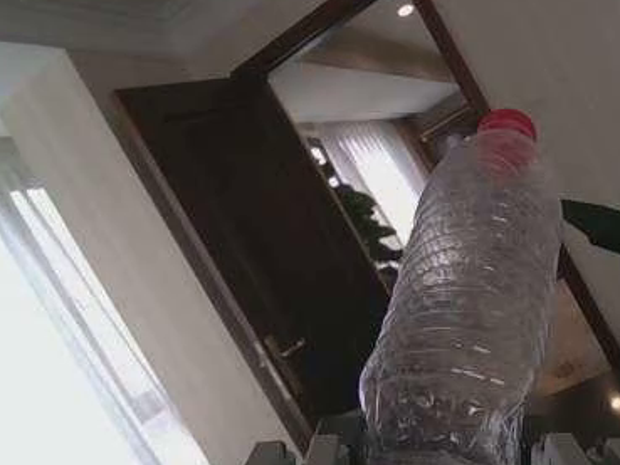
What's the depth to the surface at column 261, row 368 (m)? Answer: 2.39 metres
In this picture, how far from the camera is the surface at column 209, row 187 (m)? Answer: 2.52 metres
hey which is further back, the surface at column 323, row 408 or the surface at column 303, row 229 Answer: The surface at column 303, row 229
